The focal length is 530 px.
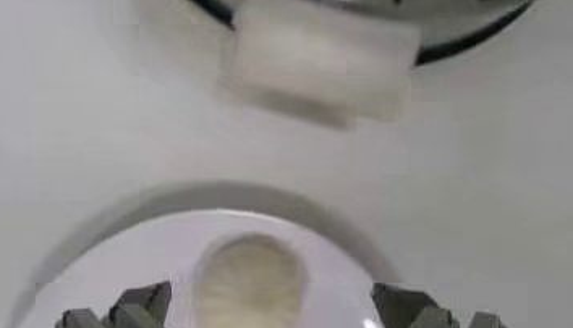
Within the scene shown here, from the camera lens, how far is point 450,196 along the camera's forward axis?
0.43 metres

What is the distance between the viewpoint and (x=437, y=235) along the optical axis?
42.3 centimetres

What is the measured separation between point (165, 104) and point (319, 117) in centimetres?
11.9

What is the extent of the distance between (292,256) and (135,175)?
130mm

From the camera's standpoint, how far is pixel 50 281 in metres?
0.36

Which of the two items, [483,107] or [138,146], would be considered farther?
[483,107]

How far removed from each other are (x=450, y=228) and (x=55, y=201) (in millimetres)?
301

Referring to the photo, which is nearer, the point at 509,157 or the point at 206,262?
the point at 206,262

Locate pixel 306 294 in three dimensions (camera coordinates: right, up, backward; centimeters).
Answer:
(1.4, -9.5, -38.7)

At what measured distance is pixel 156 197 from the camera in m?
0.39

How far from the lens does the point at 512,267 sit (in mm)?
431

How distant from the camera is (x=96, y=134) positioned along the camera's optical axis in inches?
15.16

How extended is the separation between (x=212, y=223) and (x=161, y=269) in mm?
49

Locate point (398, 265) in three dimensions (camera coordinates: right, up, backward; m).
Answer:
(0.085, -0.078, -0.412)

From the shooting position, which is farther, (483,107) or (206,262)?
(483,107)

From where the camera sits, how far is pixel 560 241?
0.44 metres

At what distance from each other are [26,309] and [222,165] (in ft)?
0.57

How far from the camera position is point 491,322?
175 millimetres

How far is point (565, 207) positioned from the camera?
1.466 ft

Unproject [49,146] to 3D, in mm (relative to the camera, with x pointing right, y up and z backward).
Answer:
(-175, 13, -378)

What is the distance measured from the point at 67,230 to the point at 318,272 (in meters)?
0.18
